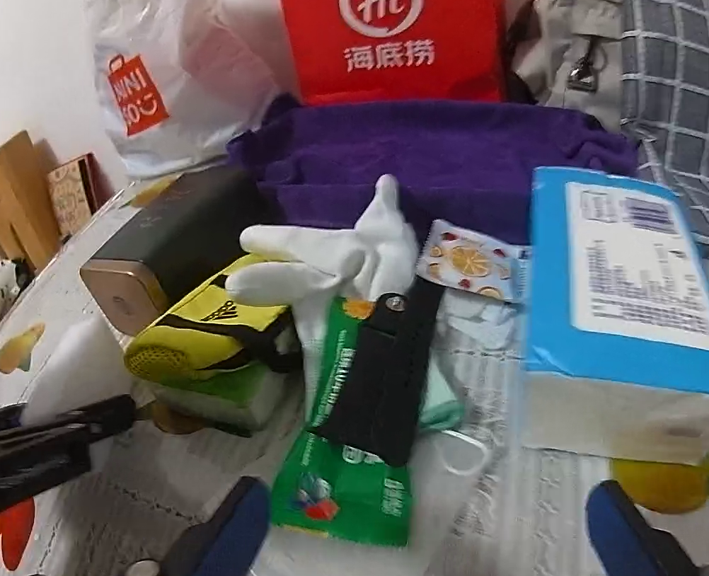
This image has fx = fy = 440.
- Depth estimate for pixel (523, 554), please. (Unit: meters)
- 0.132 m
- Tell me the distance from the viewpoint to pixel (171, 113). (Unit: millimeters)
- 444 mm
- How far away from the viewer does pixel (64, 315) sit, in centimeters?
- 34.0 cm
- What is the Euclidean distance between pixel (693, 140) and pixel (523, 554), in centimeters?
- 37.8 cm
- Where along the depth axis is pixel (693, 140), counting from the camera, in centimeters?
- 29.2 cm
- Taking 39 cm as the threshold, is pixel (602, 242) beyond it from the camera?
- no
